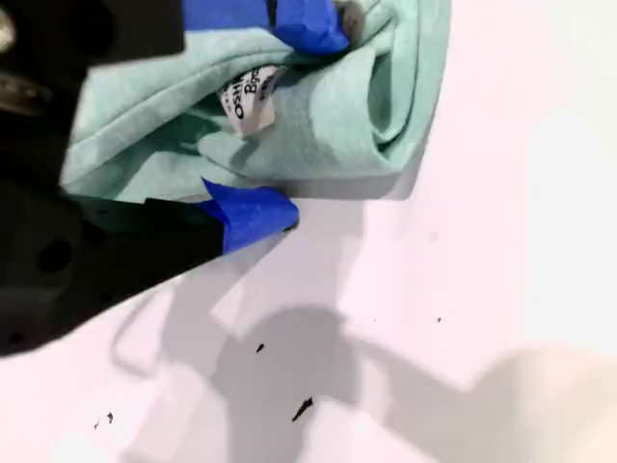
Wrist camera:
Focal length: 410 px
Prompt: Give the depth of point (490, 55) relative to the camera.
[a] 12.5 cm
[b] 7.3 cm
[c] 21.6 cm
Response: b

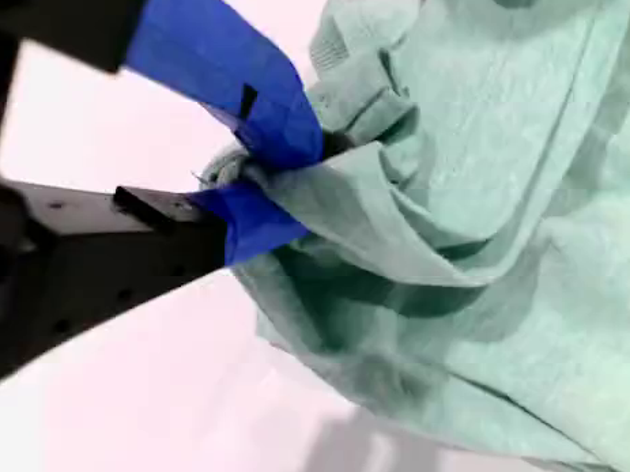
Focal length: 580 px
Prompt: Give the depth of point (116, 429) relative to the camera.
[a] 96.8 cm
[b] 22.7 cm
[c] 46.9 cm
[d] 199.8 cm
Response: b

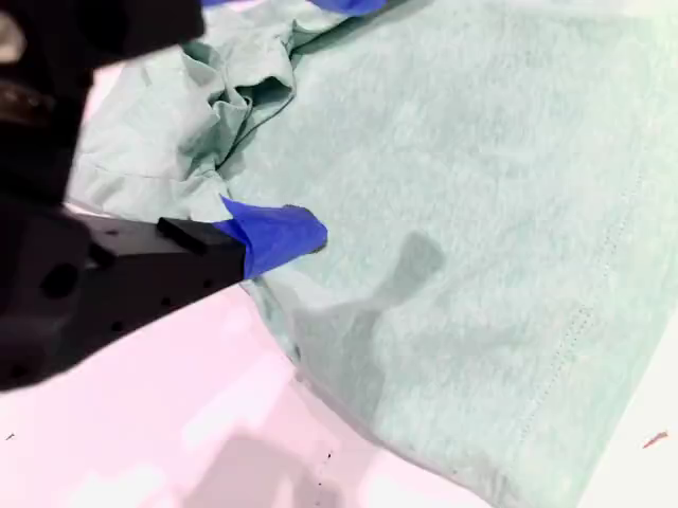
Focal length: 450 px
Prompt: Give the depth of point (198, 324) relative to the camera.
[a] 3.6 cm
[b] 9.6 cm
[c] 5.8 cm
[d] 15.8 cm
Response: d

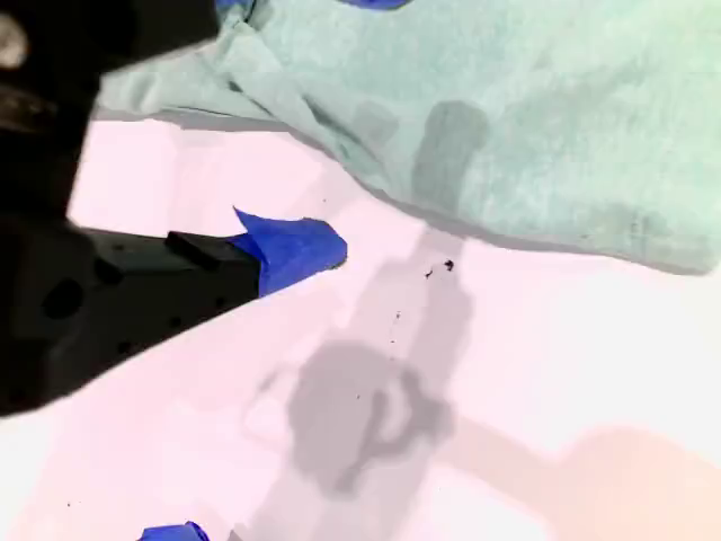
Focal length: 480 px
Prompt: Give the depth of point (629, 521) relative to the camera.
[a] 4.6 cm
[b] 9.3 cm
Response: b

